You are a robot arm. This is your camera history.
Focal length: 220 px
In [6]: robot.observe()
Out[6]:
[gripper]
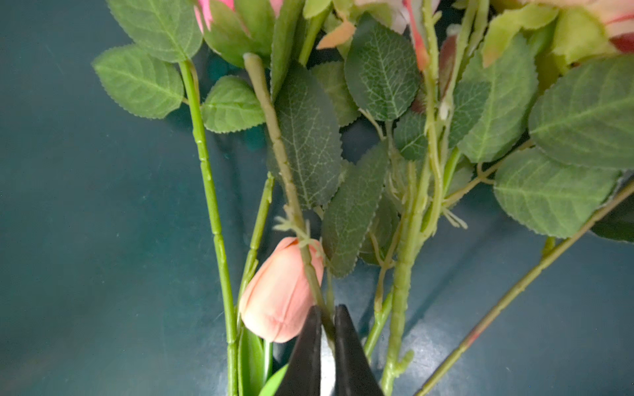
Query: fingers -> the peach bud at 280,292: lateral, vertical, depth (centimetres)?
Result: left: 1.9 centimeters / up: 0.7 centimeters / forward: 0.8 centimeters
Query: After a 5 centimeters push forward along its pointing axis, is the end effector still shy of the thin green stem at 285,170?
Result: no
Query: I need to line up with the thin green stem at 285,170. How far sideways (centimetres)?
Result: left: 1.8 centimeters
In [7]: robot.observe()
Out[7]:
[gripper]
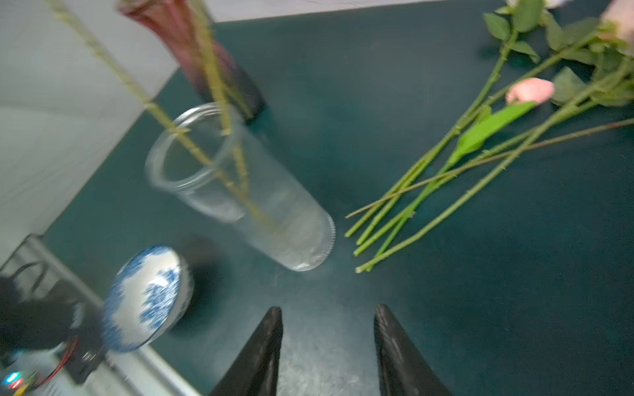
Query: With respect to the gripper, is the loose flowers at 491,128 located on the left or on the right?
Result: right
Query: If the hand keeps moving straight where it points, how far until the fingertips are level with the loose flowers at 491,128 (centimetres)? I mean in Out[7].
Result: 24.2 centimeters
